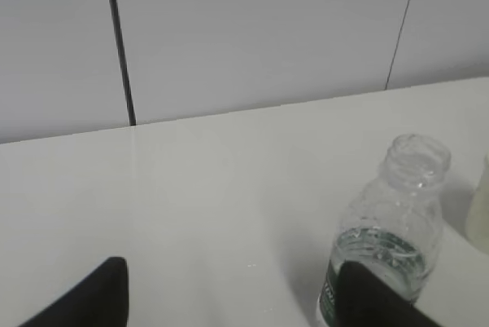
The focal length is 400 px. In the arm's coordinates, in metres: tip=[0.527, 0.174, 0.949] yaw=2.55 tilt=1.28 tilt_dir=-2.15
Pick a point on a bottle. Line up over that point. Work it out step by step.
Bottle: at (390, 246)
Where the gripper would land: below the picture
Error right in the picture ≈ 0.084 m
Error up in the picture ≈ 0.074 m
Picture right, in the arm's axes = (cos(yaw), sin(yaw)) = (cos(2.55), sin(2.55)) = (-0.830, 0.558)
Picture up, in the arm's axes = (-sin(yaw), cos(yaw)) = (-0.558, -0.830)
Move = error right × picture right + error up × picture up = 0.084 × (-0.830, 0.558) + 0.074 × (-0.558, -0.830) = (-0.111, -0.015) m
Target = tip + move = (0.527, 0.174) + (-0.111, -0.015) = (0.416, 0.159) m
Distance to move = √((-0.111)² + (-0.015)²) = 0.112 m
Lined up already (within 0.02 m)? 0.112 ≥ 0.02, so no
